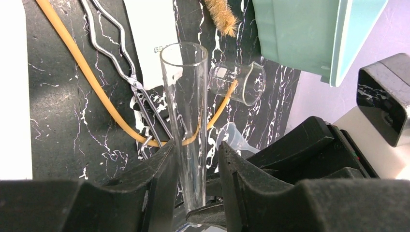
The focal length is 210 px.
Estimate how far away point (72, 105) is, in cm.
19.5
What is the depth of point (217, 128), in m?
0.387
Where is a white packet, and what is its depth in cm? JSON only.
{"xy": [154, 34], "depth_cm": 22.7}
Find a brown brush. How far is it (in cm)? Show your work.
Position in the image: (223, 16)
Opposite edges: (213, 21), (233, 12)
Size in the image = √((233 − 213)² + (21 − 12)²) = 22 px
Physical size ≈ 3.0 cm
Depth = focal length × physical size / size in the image = 210 × 3.0 / 22 = 28.6 cm
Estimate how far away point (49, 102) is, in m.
0.180
